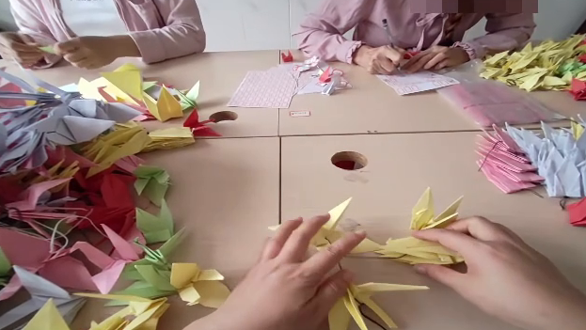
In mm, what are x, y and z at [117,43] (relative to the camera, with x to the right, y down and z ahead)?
(-410, -366, 750)

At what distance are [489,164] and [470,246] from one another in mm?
245

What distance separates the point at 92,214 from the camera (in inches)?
12.54

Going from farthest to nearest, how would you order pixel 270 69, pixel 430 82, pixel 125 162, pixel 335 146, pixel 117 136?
pixel 270 69, pixel 430 82, pixel 335 146, pixel 125 162, pixel 117 136

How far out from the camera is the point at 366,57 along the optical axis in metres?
0.742

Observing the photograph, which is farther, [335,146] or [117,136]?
[335,146]

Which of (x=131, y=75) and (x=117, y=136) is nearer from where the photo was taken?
(x=117, y=136)

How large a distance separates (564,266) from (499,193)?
12.8cm

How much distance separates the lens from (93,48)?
706 millimetres

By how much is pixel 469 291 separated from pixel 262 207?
0.241 m

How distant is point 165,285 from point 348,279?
6.86 inches

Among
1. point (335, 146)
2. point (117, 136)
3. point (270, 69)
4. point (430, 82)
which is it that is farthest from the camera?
point (270, 69)

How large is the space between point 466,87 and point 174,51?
2.335 feet

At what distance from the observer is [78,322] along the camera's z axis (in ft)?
0.830

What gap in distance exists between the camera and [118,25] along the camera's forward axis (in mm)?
820

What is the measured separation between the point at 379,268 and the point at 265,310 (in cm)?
14.6

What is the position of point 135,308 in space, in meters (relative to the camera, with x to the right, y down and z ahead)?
(-0.141, 0.169, 0.239)

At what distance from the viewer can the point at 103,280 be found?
0.240 metres

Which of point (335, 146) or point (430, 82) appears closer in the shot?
point (335, 146)

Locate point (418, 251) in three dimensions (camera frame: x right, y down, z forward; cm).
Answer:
(12.7, 11.7, 28.7)

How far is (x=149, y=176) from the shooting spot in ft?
1.339

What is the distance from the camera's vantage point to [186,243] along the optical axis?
32.4cm

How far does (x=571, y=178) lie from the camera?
386mm
